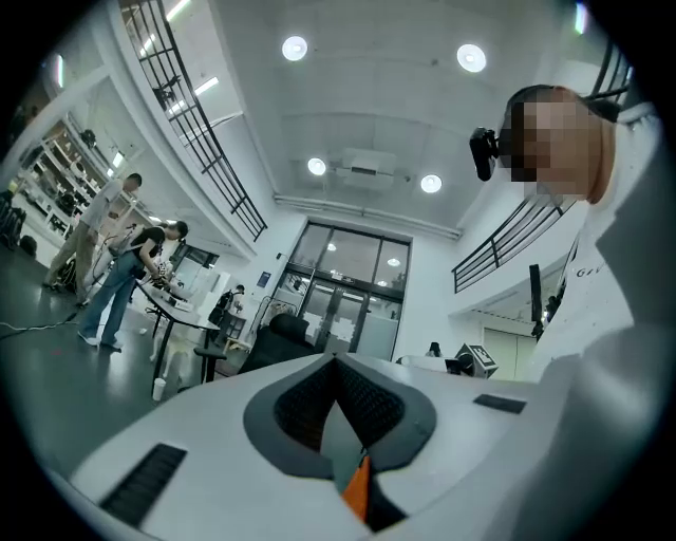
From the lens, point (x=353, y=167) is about 3.359 m away.
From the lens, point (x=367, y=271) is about 4.592 m away.
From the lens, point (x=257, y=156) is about 3.743 m away.
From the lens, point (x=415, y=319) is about 3.648 m away.
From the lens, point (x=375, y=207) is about 5.410 m away.
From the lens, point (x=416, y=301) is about 3.826 m away.
